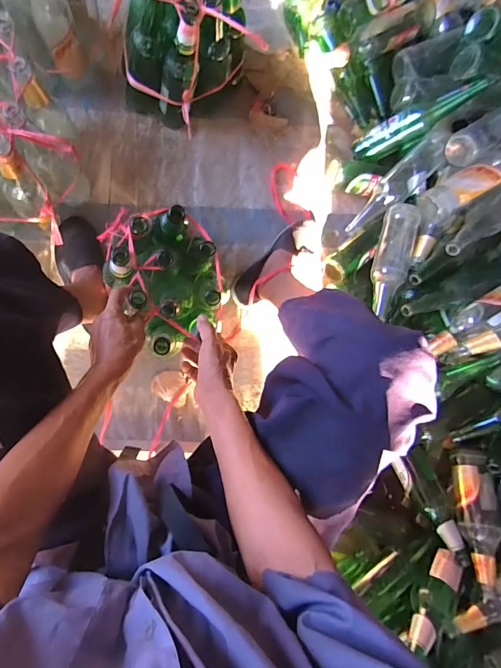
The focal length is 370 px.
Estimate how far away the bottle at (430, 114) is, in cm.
80.3
